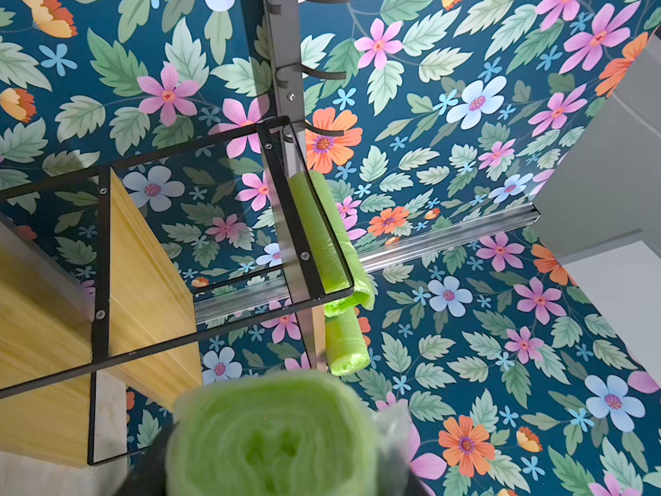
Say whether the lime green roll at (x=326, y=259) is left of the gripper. nope
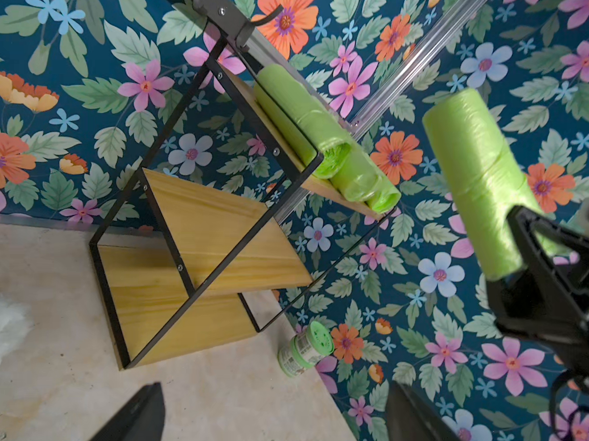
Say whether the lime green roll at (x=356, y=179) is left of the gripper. nope
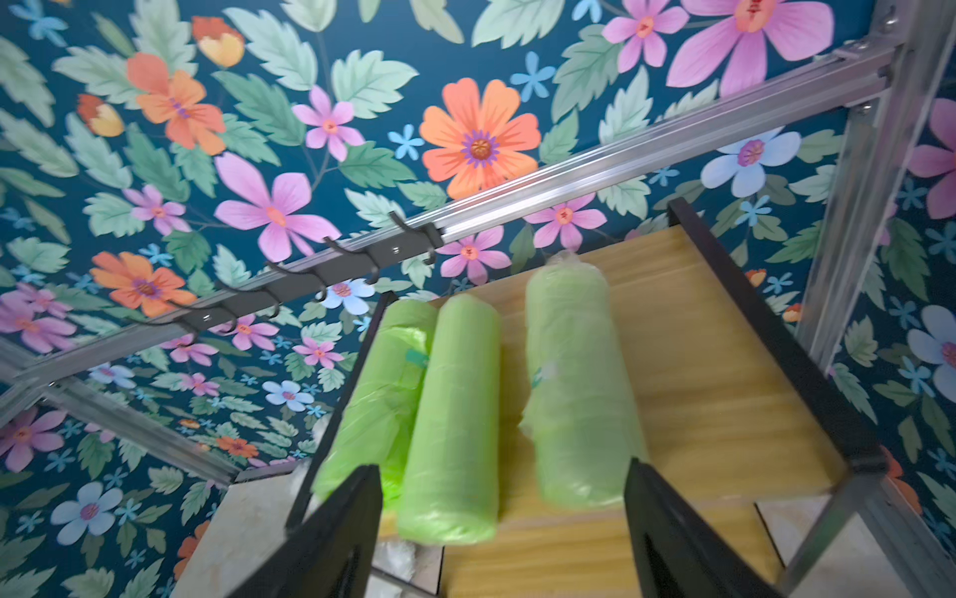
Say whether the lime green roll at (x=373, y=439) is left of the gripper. yep
